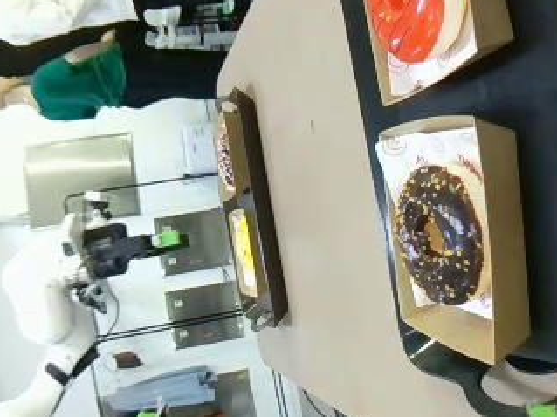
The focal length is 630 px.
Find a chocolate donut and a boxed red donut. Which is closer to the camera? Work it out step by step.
Chocolate donut: at (432, 206), depth: about 39.5 cm
Boxed red donut: at (437, 9), depth: about 35.2 cm
Compare the depths: 35.2 < 39.5
Closer: boxed red donut
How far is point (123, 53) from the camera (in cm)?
272.6
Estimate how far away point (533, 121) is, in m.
0.335
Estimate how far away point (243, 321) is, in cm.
433.7
